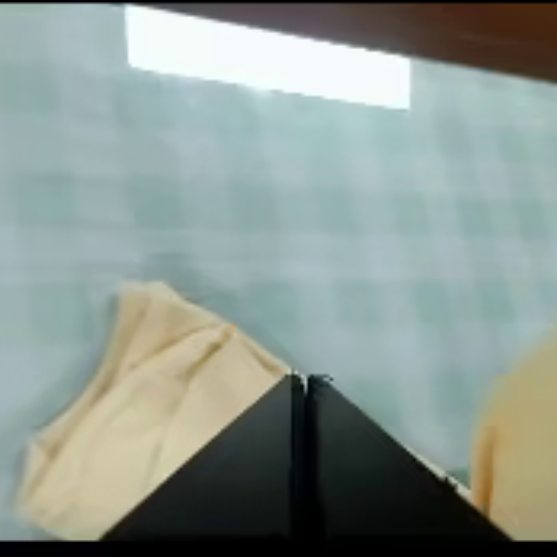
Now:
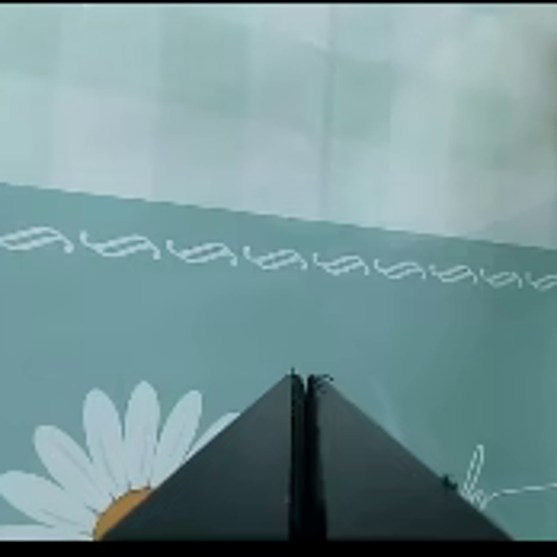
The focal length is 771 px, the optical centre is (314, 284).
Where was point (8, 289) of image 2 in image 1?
out of view
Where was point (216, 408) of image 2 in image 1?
out of view
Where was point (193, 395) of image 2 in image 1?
out of view
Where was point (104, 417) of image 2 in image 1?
out of view
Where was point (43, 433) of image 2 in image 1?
out of view
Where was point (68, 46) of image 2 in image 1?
out of view
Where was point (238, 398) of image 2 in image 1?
out of view
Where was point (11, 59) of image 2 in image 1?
out of view
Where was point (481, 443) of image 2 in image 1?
out of view
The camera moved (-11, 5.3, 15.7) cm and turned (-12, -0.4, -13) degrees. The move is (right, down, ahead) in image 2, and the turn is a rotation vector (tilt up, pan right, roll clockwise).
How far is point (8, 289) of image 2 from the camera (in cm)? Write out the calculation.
Same point in image 1: out of view, so can't triangulate
Estimated depth ≈ 27.2 cm
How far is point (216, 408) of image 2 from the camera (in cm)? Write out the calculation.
Same point in image 1: out of view, so can't triangulate
Estimated depth ≈ 31.6 cm
